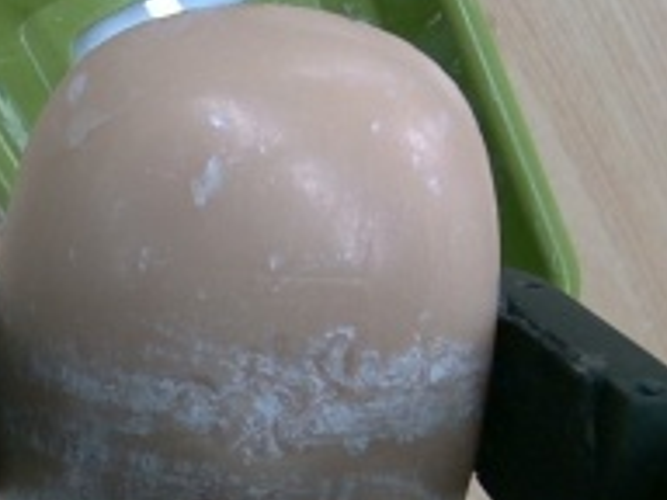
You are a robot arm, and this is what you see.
Find the distance between the point at (265, 192) and the camera. In millimetres, please.
Answer:
68 mm
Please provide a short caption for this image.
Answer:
Close view of a residue-marked tan object
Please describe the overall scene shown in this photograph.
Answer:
A smooth, rounded tan object with whitish residue on its surface fills much of the view. Dark gripper parts appear at the edge, and a green tray-like item lies behind the object. A light wood-grain surface is visible at the upper right.
What's the z-distance of the point at (376, 102) from the camera, in millimetres?
Answer:
73 mm
In this picture, how far from the camera is the point at pixel (251, 348), in millimetres?
Answer:
70 mm
Next, the distance between the point at (606, 376) and the point at pixel (251, 348). In millimetres, please.
Answer:
33 mm
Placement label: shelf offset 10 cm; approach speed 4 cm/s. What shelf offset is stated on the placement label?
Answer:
The stated shelf offset is 10 cm.
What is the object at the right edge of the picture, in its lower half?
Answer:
A dark gripper finger
